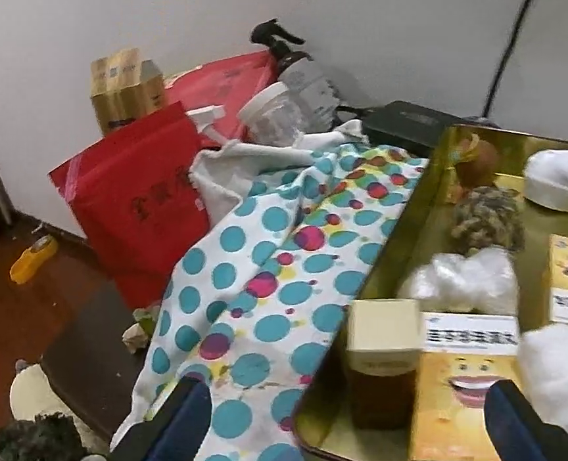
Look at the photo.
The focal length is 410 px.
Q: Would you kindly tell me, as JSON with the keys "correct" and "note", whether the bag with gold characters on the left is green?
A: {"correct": false, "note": "The bag with gold characters on the left is red, not green."}
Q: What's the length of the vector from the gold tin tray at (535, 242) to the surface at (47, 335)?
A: 57 inches.
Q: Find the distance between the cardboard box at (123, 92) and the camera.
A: 17 inches.
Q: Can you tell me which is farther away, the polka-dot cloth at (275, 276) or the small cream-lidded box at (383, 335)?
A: The polka-dot cloth.
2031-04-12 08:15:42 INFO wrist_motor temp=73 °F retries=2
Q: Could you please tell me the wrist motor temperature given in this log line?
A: The wrist motor temperature in the log line is 73 °F.
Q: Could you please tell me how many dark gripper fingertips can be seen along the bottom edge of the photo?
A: Two dark gripper fingertips can be seen along the bottom edge.
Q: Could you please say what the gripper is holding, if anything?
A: The gripper does not appear to be holding anything.
